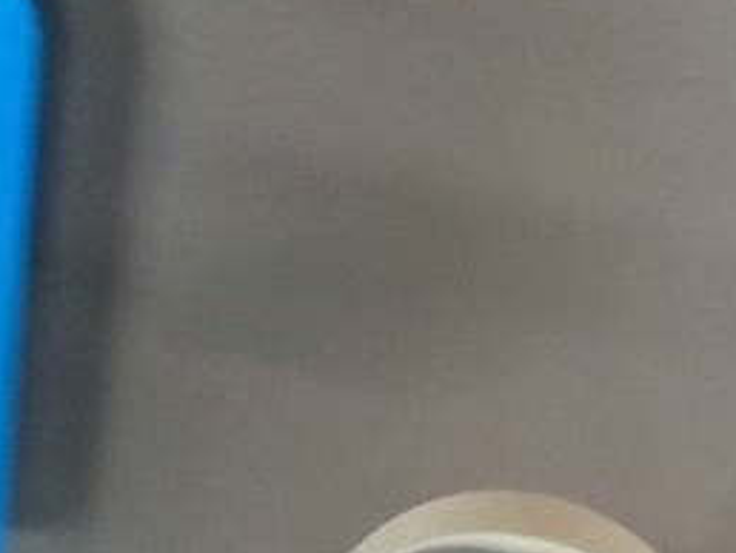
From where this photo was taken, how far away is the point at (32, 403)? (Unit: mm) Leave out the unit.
419

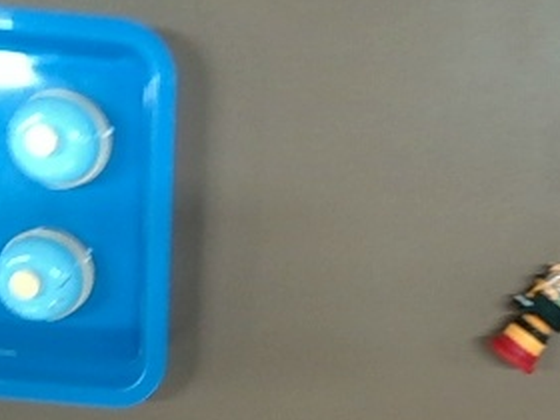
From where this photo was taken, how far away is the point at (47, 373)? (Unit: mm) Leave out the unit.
578

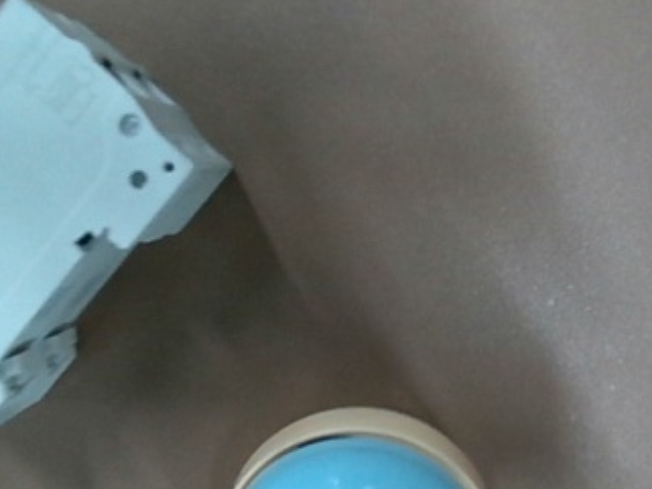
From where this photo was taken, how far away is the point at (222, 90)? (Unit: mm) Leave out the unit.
174

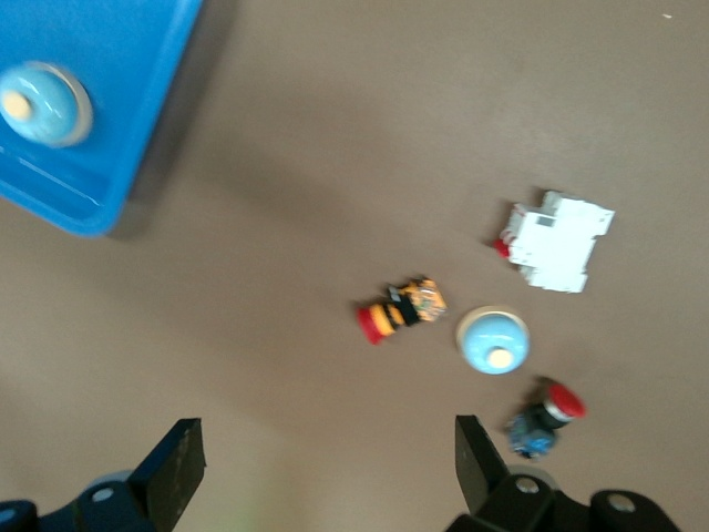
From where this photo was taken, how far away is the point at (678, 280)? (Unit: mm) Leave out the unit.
386

